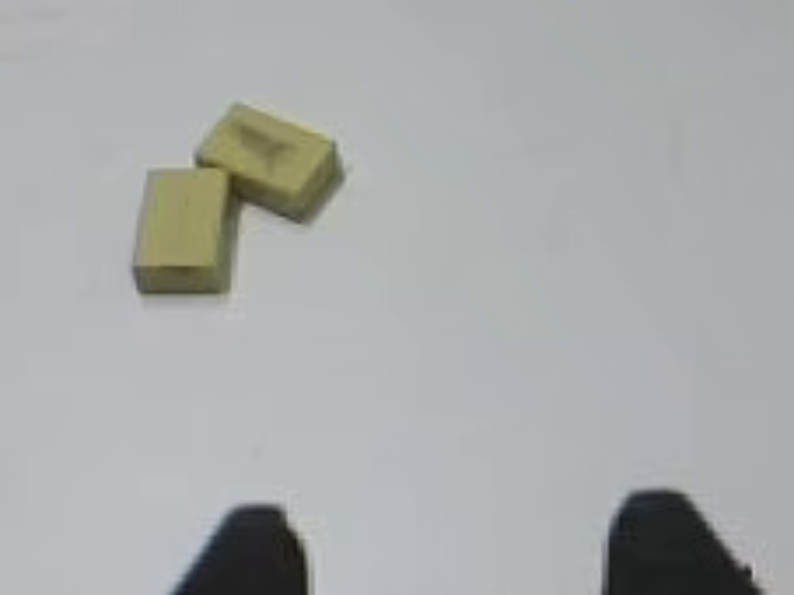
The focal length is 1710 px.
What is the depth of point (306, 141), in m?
0.415
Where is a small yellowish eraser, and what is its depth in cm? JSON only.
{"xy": [285, 169], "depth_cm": 41.0}
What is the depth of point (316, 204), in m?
0.416
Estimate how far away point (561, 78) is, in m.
0.439
